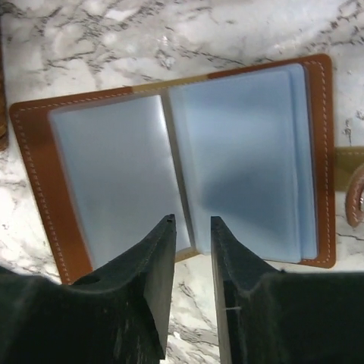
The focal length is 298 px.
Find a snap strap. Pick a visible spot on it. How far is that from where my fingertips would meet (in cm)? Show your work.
Where the fingertips would meet: at (192, 223), depth ≈ 14.9 cm
Snap strap: at (361, 186), depth ≈ 11.1 cm
Forward = object depth - fingertip depth = 11.1 - 14.9 = -3.8 cm
Right of the fingertips ≈ 6.5 cm
Down from the fingertips ≈ -1.9 cm
Distance = √(forward² + right² + down²) = √((-3.8)² + 6.5² + (-1.9)²) = 7.8 cm
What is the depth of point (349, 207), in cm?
11.3
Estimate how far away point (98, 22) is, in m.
0.170
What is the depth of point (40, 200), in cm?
13.7
